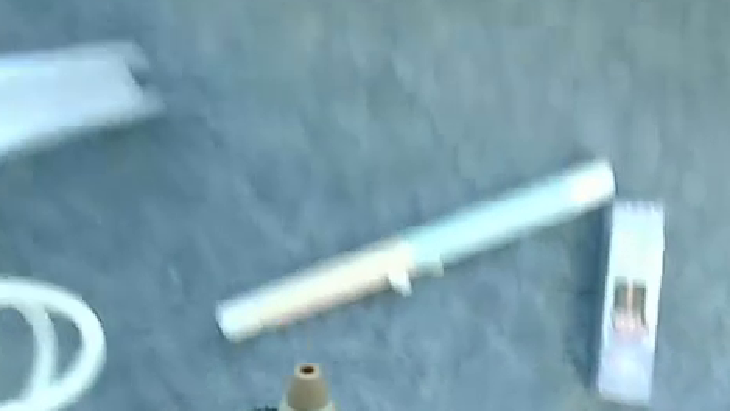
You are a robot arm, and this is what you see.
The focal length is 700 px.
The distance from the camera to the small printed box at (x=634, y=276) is 0.222 m.
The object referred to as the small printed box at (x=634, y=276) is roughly 0.064 m long.
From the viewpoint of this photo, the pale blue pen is 0.237 m away.
